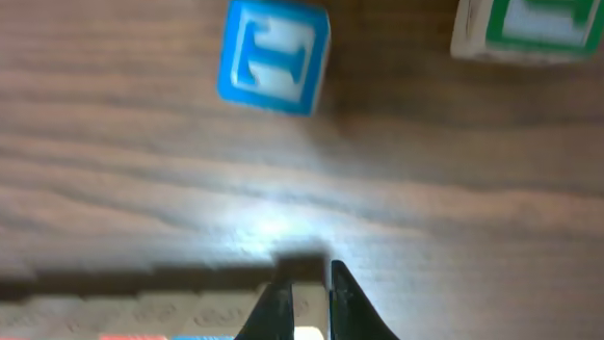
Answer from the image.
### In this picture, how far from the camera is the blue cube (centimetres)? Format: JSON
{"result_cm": 10.0}

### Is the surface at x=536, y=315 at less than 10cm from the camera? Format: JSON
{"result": false}

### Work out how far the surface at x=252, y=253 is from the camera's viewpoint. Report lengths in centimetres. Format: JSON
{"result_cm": 15.2}

